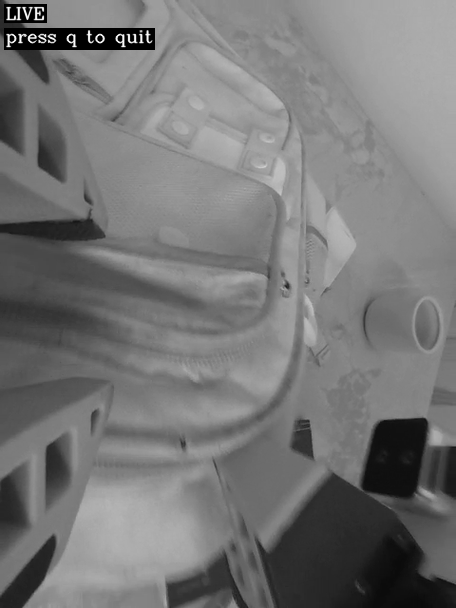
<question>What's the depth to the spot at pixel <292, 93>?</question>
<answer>Roughly 450 millimeters from the viewpoint.</answer>
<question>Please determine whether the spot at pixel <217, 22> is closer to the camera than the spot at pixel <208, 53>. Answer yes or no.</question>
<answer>No</answer>
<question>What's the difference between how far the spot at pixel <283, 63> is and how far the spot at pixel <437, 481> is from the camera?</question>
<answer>287 millimeters farther.</answer>
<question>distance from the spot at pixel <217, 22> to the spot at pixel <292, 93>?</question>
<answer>The distance is about 116 millimeters.</answer>
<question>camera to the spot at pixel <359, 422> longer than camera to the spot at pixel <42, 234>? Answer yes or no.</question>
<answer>Yes</answer>
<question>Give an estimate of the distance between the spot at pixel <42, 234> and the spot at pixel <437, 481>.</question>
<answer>Roughly 176 millimeters.</answer>
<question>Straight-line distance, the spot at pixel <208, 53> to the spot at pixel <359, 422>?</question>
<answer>approx 460 millimeters</answer>
